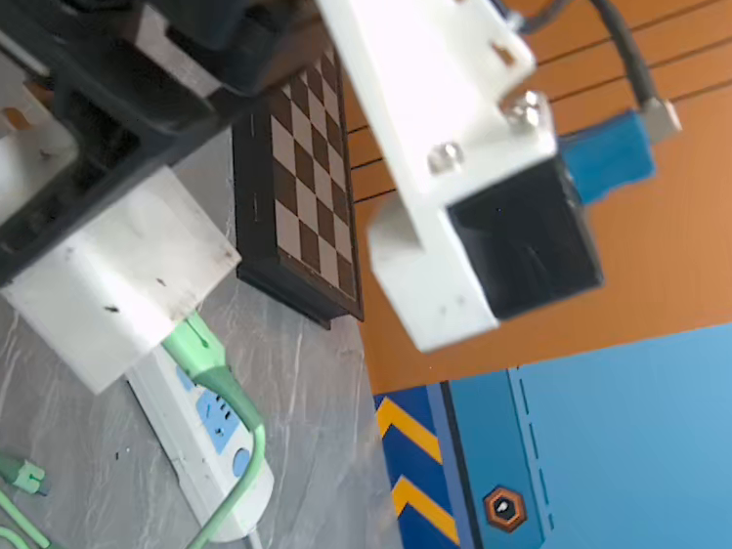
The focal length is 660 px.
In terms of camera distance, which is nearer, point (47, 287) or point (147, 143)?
point (147, 143)

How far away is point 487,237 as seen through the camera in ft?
0.46

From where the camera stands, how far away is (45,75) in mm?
113

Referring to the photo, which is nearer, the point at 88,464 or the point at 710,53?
the point at 88,464

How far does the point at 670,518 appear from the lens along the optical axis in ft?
2.07

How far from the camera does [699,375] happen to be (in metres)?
0.62

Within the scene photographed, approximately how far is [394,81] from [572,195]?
0.04 metres

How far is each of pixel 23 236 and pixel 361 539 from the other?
0.52 meters

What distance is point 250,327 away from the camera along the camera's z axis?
50.4 cm

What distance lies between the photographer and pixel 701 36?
2.041 feet

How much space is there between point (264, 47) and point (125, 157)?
3.6 centimetres

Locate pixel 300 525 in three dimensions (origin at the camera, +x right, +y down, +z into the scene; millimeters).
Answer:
(-52, 183, 503)

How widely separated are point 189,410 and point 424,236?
10.35 inches

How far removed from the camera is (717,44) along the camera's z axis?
0.62m

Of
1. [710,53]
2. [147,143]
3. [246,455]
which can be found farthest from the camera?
[710,53]

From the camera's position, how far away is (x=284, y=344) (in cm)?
54.8

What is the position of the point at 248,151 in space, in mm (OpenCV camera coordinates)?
(-94, -89, 527)

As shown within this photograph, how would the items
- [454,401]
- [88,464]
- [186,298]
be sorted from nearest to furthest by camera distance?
[186,298], [88,464], [454,401]

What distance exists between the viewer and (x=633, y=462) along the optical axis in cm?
64.5

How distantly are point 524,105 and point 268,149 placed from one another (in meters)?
0.40

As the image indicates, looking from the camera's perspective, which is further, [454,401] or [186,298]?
[454,401]

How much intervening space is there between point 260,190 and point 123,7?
1.323 ft

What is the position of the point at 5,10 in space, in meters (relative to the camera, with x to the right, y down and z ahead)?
(-0.056, -0.038, 0.104)
